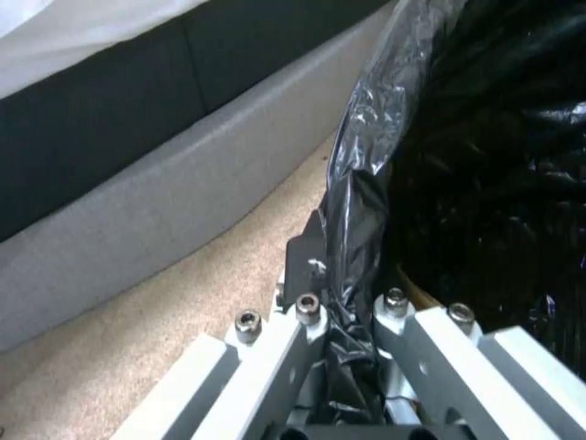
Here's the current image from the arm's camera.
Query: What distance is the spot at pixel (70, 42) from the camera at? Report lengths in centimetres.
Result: Approximately 32.2 cm
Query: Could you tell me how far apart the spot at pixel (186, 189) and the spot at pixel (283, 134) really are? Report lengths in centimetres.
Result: Approximately 21.9 cm
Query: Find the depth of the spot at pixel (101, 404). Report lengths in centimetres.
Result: Approximately 45.0 cm
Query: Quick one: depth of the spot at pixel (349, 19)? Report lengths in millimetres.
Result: Approximately 656 mm
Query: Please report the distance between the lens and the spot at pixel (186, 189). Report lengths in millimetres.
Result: Approximately 511 mm
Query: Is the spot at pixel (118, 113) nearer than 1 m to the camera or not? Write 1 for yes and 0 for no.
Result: 1
